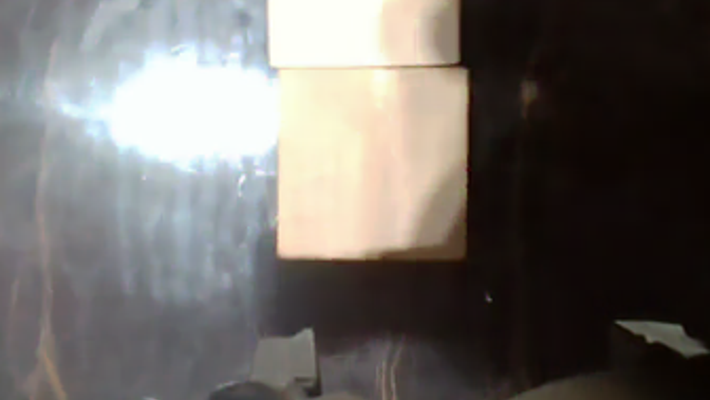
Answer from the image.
Q: Give me the width of the block near (372, 151), please.
A: About 4.9 cm across.
Q: How much distance separates the camera from the block near (372, 151)?
A: It's roughly 24.9 cm from the lens.
